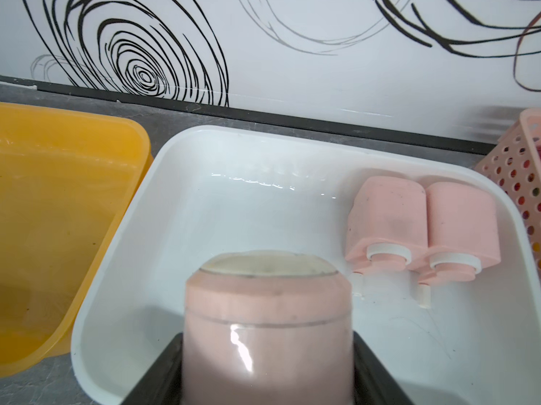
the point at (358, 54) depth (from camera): 312 millimetres.
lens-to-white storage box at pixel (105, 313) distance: 206 millimetres.
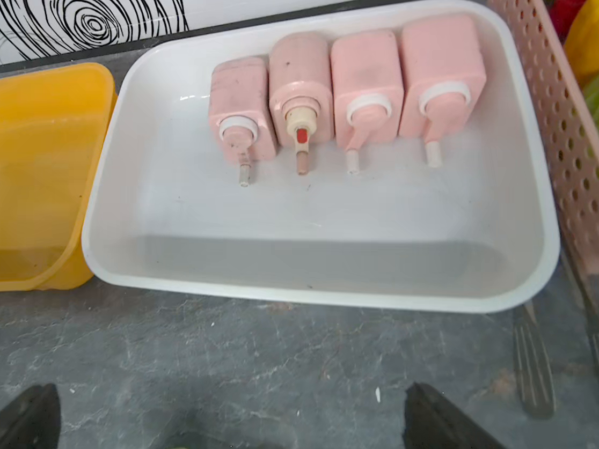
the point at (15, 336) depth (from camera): 343 millimetres.
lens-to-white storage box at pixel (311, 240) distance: 343 millimetres.
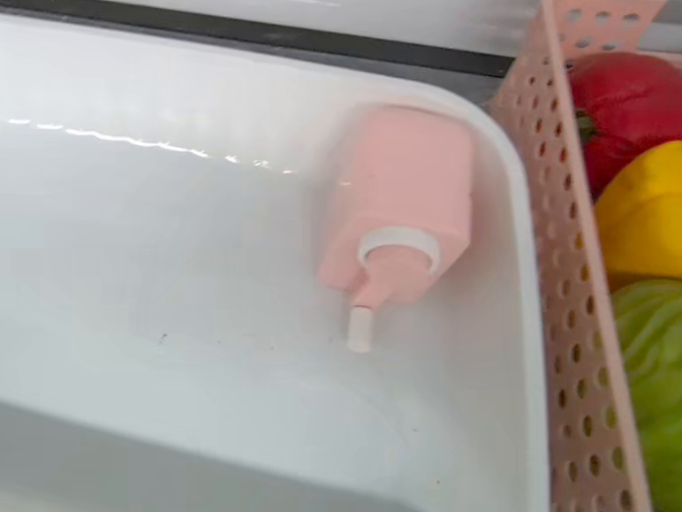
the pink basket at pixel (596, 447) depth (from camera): 287 millimetres.
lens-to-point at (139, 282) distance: 321 millimetres.
